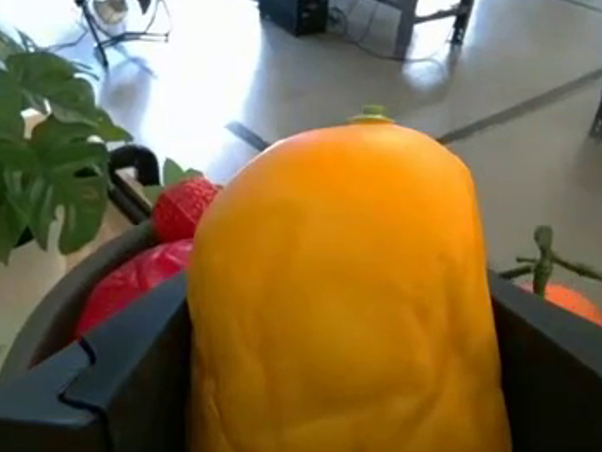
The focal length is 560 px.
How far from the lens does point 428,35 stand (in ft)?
12.22

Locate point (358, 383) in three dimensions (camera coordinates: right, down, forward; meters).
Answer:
(0.007, 0.020, 0.074)

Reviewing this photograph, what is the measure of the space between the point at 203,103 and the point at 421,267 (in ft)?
8.99

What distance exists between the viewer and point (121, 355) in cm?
7.0

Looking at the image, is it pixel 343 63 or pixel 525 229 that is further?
pixel 343 63

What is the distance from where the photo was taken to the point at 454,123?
2.76 metres

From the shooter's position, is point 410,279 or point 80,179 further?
point 80,179

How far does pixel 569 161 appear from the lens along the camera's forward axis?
8.408 ft

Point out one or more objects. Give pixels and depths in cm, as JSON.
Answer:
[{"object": "orange oval fruit", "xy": [341, 291], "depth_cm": 7.6}]

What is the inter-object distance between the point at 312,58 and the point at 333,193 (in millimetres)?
3337

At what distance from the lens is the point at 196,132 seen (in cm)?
246.9

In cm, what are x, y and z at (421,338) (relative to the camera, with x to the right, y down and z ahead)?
(1.6, 1.5, 7.6)

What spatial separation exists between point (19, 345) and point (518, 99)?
3.24 m

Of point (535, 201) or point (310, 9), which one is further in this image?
point (310, 9)

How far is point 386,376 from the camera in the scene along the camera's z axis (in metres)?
0.07

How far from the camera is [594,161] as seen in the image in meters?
2.58

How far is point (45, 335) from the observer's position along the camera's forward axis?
19.5 cm
